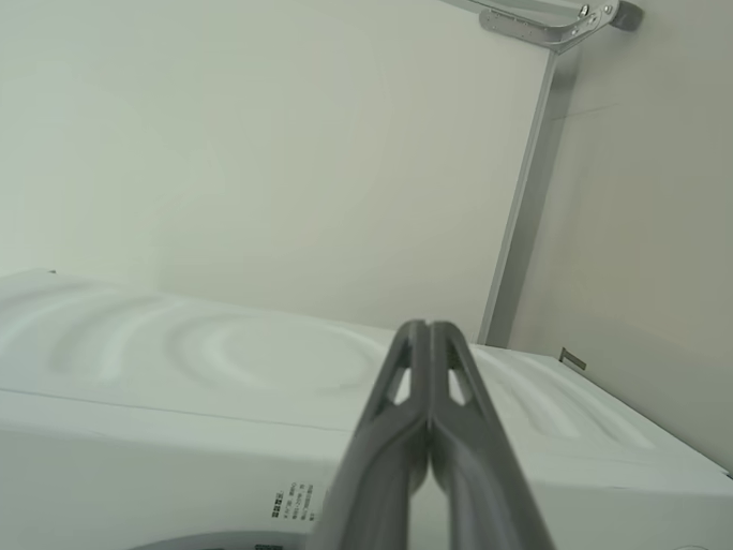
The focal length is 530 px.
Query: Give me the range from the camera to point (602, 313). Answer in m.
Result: ~0.755 m
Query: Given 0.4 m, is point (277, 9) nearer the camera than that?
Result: No
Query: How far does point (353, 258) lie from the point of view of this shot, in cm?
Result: ~95.4 cm
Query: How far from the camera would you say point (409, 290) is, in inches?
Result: ~38.6 in
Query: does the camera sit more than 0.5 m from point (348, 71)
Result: Yes
